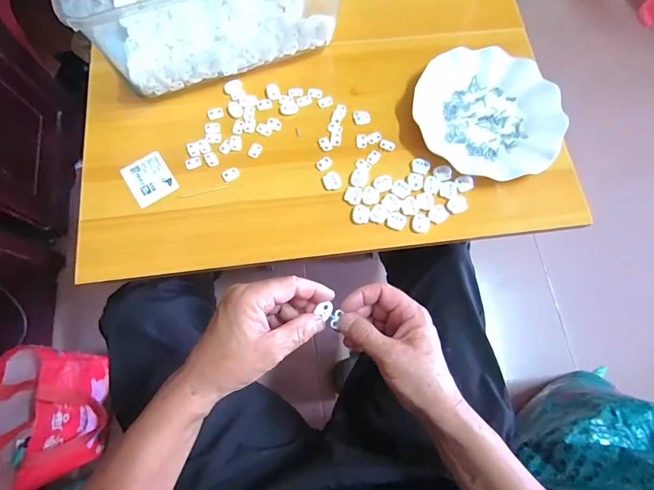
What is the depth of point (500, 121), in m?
0.457
